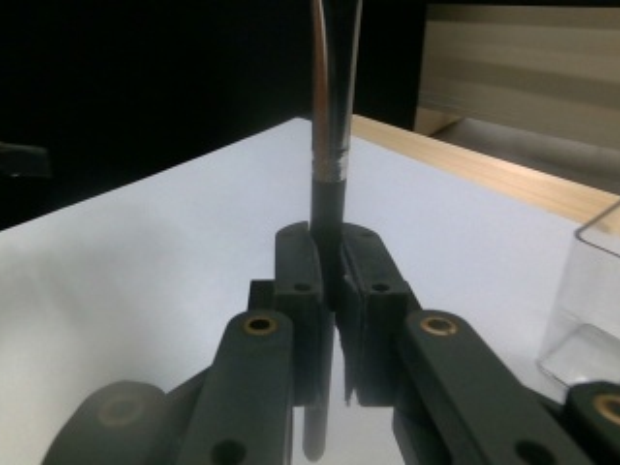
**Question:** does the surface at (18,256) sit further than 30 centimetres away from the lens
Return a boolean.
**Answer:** true

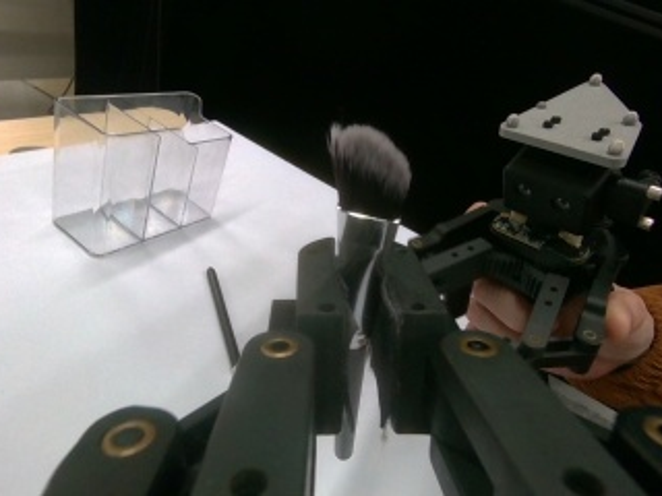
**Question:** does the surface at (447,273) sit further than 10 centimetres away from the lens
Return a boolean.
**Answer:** true

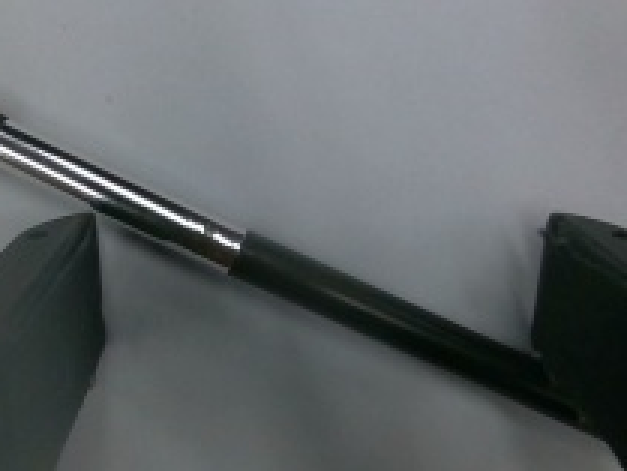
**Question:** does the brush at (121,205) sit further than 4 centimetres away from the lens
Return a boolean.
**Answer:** true

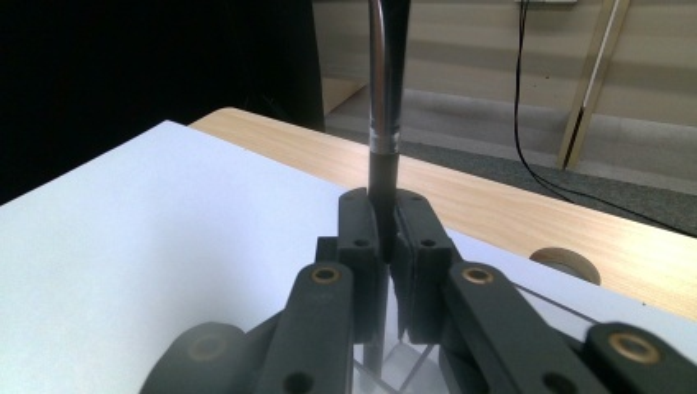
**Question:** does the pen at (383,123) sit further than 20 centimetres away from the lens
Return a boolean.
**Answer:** false

